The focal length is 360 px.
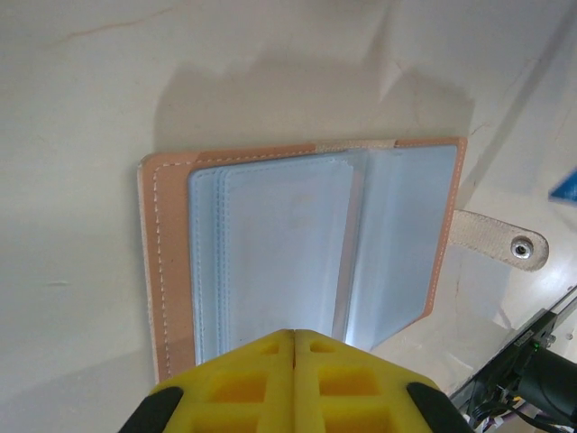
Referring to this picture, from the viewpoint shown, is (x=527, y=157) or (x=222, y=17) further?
(x=527, y=157)

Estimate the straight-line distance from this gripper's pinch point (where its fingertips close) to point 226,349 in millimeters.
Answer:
34

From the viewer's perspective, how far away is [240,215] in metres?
0.10

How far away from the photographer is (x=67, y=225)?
3.35 inches

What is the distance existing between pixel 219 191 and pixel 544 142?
0.27 m

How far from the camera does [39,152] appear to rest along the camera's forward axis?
0.08 m

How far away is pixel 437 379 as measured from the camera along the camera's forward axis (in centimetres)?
27.6

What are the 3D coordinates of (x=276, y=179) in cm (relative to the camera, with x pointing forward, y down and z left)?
(10.8, -1.1, 0.4)

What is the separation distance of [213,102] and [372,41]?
2.62 inches

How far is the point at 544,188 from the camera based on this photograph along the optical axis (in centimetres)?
29.3

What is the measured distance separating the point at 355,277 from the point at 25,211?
0.376 feet

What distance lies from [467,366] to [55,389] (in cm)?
32.3

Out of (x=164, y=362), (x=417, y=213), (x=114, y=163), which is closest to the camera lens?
(x=114, y=163)

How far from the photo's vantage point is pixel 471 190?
0.21 meters

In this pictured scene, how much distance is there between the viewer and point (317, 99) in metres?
0.12

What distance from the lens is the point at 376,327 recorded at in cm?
17.0

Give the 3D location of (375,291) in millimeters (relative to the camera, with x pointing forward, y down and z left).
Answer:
(161, 34, -39)

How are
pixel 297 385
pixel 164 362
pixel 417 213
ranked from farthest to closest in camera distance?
pixel 417 213 > pixel 164 362 > pixel 297 385

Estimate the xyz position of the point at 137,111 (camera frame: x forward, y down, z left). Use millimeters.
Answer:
(87, -26, 37)

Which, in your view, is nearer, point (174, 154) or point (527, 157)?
point (174, 154)

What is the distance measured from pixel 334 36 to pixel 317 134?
0.105 feet

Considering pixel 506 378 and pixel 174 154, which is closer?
pixel 174 154

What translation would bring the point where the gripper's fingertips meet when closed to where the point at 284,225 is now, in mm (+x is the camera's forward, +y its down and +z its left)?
(22, -32, 3)

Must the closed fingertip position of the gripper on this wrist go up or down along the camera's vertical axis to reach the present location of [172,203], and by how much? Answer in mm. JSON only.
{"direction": "up", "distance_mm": 38}

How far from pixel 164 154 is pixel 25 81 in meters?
0.03

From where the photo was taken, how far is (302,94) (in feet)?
0.38

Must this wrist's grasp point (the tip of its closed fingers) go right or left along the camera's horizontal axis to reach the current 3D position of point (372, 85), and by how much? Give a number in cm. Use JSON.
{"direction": "right", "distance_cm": 3.0}
